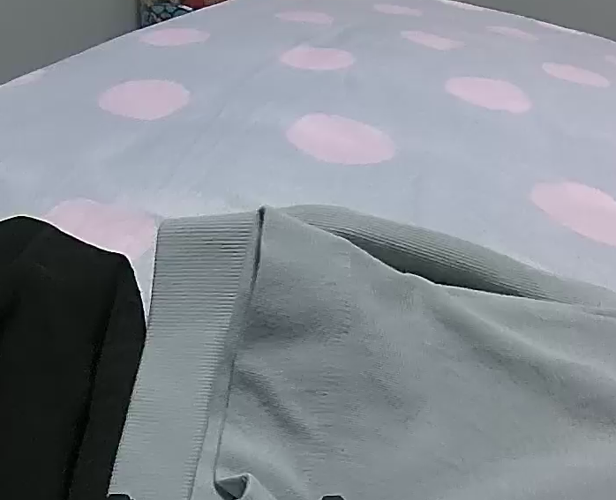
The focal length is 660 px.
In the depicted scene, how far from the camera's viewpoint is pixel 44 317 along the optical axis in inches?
8.09

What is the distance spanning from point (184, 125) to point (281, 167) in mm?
84

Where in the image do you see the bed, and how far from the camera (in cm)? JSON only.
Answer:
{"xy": [225, 122], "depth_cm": 41.0}

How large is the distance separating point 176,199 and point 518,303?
17.6 cm

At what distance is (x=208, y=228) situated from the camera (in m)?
0.199

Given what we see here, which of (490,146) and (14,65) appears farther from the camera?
(14,65)

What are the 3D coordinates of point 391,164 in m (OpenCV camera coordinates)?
(0.047, -0.049, 0.370)

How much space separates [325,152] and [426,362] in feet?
0.699

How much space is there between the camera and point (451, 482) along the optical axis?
0.533ft

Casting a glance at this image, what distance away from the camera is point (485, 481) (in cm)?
16.4

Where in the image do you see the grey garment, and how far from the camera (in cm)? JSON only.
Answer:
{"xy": [534, 377], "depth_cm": 18.6}

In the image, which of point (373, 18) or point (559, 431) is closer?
point (559, 431)

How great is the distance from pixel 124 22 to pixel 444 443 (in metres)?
1.870

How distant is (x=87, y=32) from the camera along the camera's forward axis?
166.2 cm

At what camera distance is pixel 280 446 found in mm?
162

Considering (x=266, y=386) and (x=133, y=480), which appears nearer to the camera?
(x=133, y=480)

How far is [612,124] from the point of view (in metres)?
0.503

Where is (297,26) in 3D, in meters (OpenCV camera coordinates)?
(-0.006, -0.239, 0.674)

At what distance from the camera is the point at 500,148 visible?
16.22 inches
